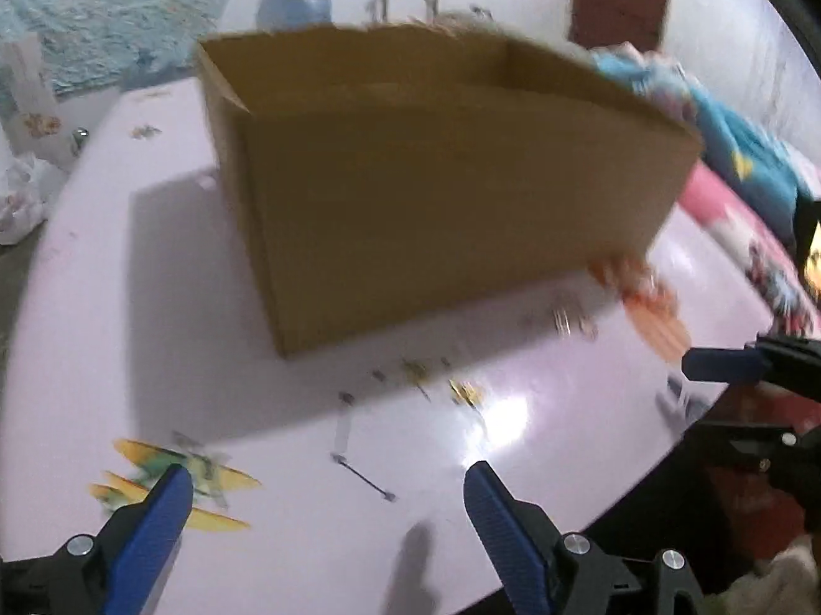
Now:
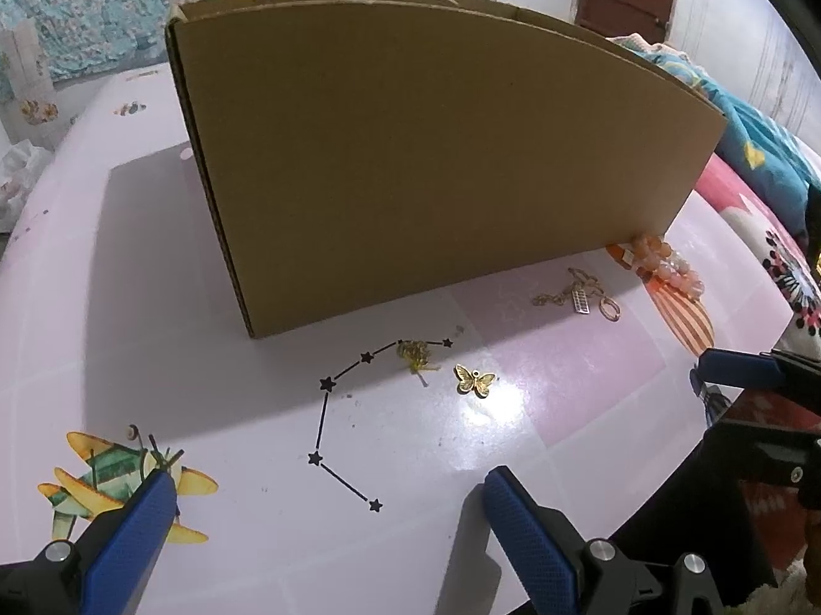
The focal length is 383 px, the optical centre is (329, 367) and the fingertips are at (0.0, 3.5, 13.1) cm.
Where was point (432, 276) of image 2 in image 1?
[431, 304]
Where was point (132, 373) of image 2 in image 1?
[173, 387]
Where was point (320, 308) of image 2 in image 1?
[339, 333]
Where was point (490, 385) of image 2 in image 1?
[480, 396]
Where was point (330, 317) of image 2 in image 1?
[346, 341]
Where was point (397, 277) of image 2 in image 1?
[402, 307]
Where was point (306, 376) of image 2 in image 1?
[328, 390]
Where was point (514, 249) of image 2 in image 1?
[502, 278]
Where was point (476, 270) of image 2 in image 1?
[469, 298]
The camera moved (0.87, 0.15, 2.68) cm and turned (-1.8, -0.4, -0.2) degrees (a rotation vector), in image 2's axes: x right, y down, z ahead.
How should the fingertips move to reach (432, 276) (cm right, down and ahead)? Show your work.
In image 1: (431, 304)
Lens distortion: too large to triangulate
Estimated depth ≈ 14.9 cm
Right of the camera ≈ 4.2 cm
Down from the camera ≈ -3.7 cm
Offset = (right, down, depth) − fingertips = (4.2, -3.7, 14.9) − (0.0, 3.5, 13.1) = (4.2, -7.2, 1.8) cm
If I closed now, would that point be between the fingertips? no
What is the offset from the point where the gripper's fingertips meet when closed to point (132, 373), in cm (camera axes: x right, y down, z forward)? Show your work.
In image 1: (173, 387)
Lens distortion: too large to triangulate
Estimated depth ≈ 13.8 cm
Right of the camera ≈ -7.9 cm
Down from the camera ≈ 0.2 cm
Offset = (right, down, depth) − fingertips = (-7.9, 0.2, 13.8) − (0.0, 3.5, 13.1) = (-7.9, -3.3, 0.7) cm
If I closed now, would that point be between the fingertips? no
